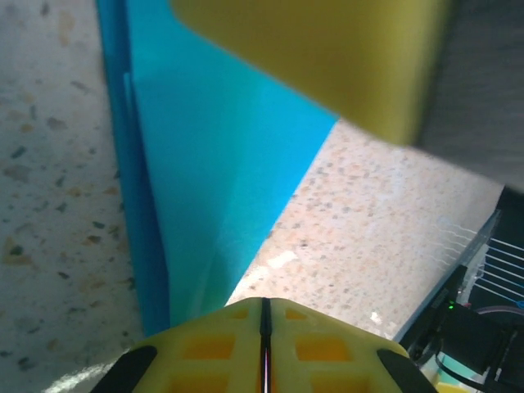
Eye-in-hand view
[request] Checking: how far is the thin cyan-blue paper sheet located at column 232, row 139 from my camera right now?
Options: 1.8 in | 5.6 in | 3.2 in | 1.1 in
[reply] 3.2 in
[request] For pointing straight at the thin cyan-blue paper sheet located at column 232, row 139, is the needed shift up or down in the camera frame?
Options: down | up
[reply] up
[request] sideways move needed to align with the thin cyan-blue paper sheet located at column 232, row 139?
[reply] left: 0.4 in
